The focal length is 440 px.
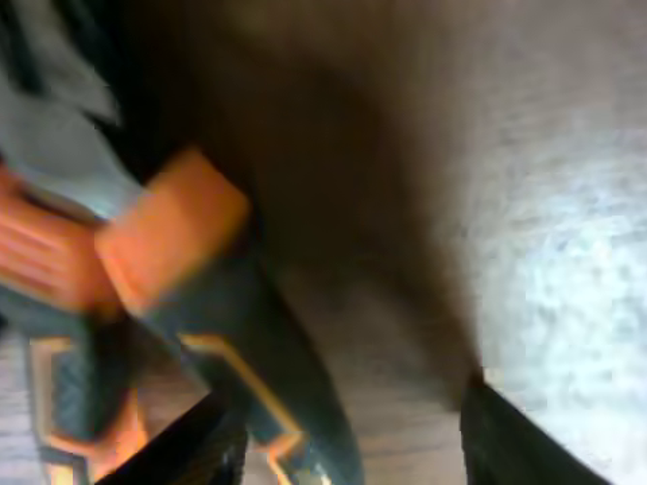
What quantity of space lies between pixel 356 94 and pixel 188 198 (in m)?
0.029

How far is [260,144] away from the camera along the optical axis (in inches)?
2.81

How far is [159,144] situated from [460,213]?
50 mm

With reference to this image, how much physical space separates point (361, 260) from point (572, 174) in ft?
0.125

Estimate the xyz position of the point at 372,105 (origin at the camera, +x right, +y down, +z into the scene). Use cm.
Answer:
(0.8, -2.1, 6.6)

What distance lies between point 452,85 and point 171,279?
49 millimetres

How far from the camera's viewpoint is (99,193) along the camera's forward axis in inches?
2.28

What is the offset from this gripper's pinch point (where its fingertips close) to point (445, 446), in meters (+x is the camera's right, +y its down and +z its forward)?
(0.024, 0.015, 0.010)

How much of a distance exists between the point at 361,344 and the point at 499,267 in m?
0.032

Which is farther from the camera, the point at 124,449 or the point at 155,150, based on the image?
the point at 124,449

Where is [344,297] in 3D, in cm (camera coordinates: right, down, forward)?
(0.4, 1.1, 8.5)

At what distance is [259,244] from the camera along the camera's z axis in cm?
8.1

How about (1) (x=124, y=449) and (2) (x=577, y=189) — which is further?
(1) (x=124, y=449)

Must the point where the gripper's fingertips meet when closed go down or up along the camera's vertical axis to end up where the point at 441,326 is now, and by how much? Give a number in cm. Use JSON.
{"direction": "up", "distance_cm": 1.8}

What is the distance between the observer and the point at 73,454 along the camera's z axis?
0.085m

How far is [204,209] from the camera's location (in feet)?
0.206

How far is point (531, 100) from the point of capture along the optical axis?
6.3cm

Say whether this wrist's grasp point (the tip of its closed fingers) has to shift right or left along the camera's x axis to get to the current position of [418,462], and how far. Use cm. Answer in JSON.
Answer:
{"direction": "right", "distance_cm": 1.9}

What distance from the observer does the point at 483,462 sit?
7.8 centimetres

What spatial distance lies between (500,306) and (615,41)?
4.8cm

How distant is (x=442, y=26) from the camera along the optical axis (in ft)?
0.196

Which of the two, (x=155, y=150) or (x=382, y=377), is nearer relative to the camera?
(x=155, y=150)

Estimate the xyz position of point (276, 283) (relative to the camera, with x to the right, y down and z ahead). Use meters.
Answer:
(-0.009, 0.008, 0.085)

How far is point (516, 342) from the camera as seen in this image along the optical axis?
87 millimetres

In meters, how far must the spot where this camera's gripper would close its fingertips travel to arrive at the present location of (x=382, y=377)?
0.009
